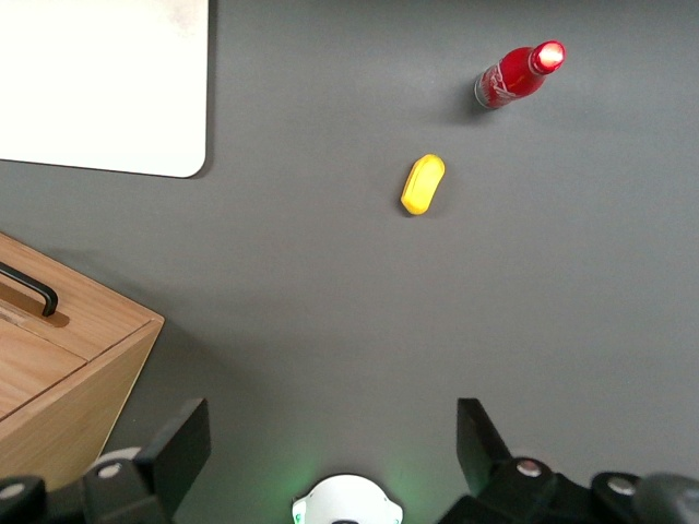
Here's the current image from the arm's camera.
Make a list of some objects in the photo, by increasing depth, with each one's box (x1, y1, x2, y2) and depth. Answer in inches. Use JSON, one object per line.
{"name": "red bottle", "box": [474, 40, 566, 109], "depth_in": 16.6}
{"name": "wooden drawer box", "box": [0, 234, 164, 489], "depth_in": 17.8}
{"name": "yellow plastic block", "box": [401, 154, 446, 215], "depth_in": 21.7}
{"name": "white rectangular board", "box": [0, 0, 209, 178], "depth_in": 22.4}

